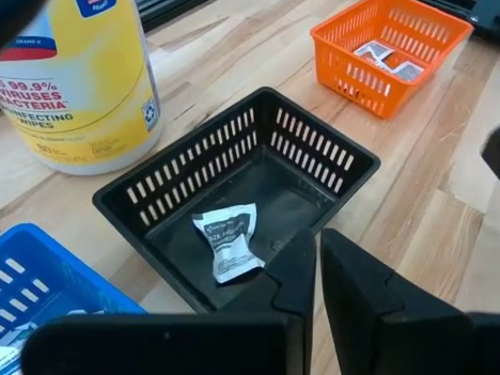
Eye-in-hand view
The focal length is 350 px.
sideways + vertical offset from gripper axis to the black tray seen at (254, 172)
39mm to the left, then 35mm down

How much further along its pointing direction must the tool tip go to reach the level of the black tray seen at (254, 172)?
186mm

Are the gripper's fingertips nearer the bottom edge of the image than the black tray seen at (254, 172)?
yes

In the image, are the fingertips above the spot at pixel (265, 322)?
yes

